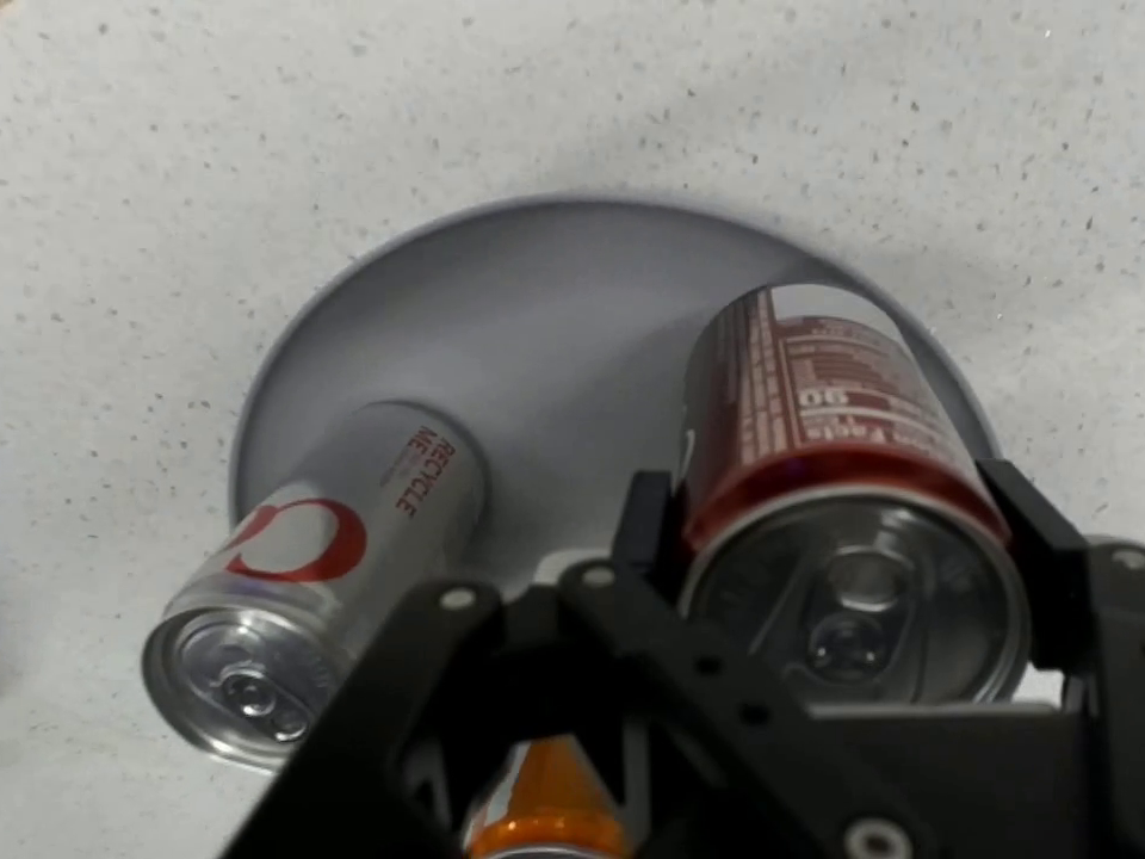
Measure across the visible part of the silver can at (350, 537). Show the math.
True size ≈ 11.3 cm
Opposite edges: (179, 732), (452, 422)
Size in pixels = sqrt((452 - 179)^2 + (732 - 422)^2) = 413 px
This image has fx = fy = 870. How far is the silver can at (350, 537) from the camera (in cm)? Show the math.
Distance = focal length * true size / size in pixels = 870 * 11.3 / 413 = 23.8 cm
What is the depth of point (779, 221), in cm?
25.4
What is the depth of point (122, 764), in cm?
38.8
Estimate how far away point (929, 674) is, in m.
0.147
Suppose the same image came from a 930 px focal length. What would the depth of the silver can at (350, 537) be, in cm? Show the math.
Distance = focal length * true size / size in pixels = 930 * 11.3 / 413 = 25.4 cm
